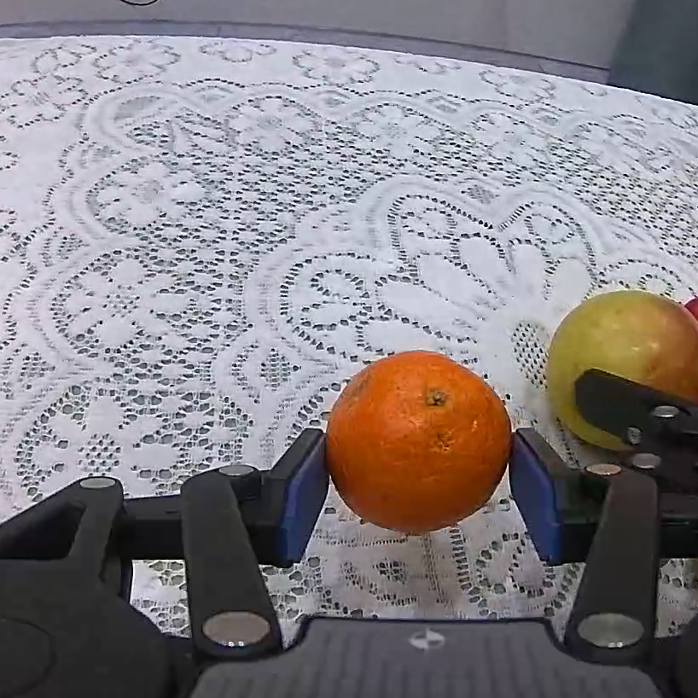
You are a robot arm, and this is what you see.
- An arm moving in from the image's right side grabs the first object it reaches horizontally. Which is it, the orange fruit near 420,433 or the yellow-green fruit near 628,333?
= the yellow-green fruit
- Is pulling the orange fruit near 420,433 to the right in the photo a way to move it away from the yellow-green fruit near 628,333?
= no
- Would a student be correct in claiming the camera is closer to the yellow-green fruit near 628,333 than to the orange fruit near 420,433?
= no
